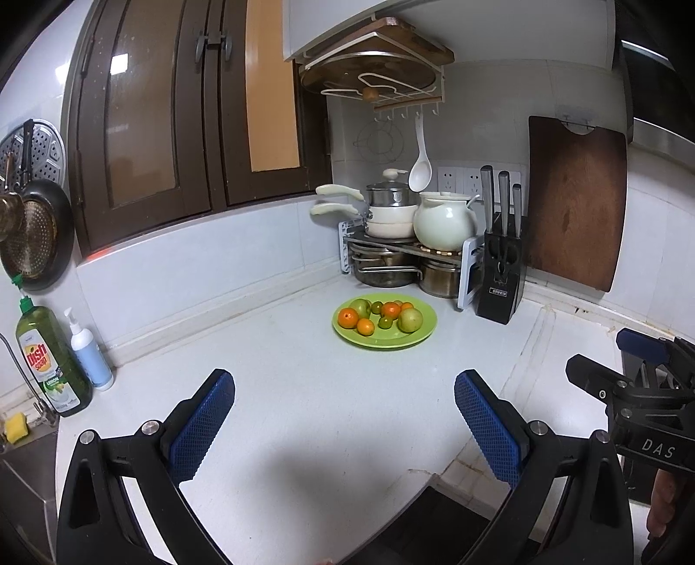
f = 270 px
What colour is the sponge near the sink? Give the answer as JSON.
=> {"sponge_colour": "yellow"}
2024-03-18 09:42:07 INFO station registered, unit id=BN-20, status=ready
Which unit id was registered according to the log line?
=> The registered unit id is BN-20.
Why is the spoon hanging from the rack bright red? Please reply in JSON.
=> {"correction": "The spoon hanging from the rack is white, not bright red."}
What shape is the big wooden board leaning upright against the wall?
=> The wooden board is roughly rectangular.
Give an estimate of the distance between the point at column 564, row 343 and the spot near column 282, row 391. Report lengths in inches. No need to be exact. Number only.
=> 23
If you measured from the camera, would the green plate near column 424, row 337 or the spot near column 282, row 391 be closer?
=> spot near column 282, row 391
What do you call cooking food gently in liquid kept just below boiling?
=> Simmering
